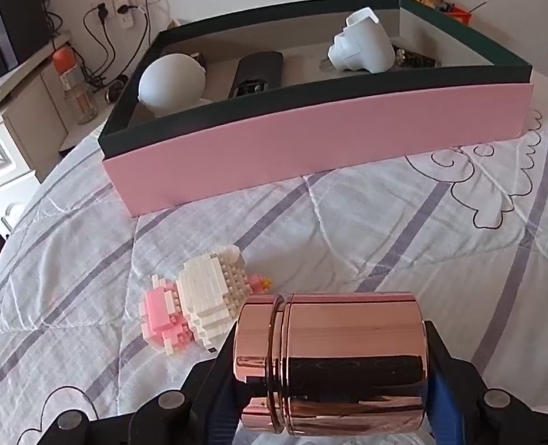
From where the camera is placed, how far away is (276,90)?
0.607ft

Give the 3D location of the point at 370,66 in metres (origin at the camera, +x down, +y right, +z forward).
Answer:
(-0.139, 0.081, 0.292)

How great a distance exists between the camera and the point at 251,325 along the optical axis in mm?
96

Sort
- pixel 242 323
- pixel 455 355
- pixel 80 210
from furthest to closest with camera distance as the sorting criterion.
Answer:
pixel 80 210, pixel 455 355, pixel 242 323

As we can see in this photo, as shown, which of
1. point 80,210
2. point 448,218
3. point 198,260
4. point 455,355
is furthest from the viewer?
point 80,210

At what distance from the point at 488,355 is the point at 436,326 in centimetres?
2.6

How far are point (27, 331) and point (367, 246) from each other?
0.656 ft

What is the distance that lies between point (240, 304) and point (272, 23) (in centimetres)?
33.3

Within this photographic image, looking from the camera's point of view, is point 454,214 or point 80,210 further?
point 80,210

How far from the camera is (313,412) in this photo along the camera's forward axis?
85 mm

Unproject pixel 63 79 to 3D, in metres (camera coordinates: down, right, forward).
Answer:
(-0.434, -0.664, 0.916)

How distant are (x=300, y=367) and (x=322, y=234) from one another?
105 mm

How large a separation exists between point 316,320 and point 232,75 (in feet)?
1.017

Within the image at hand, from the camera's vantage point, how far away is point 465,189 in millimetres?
188

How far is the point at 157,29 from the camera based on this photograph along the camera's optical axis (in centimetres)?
112.1

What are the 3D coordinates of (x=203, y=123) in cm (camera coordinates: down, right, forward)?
(-5.4, -4.0, 19.1)

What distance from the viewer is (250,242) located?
0.618 feet

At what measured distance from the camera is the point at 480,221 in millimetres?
170

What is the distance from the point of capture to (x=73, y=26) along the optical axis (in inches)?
40.99

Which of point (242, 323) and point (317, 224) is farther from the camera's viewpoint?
point (317, 224)

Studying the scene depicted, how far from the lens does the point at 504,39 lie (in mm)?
1239

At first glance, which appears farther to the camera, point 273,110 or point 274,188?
point 274,188

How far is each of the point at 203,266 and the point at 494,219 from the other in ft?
0.493
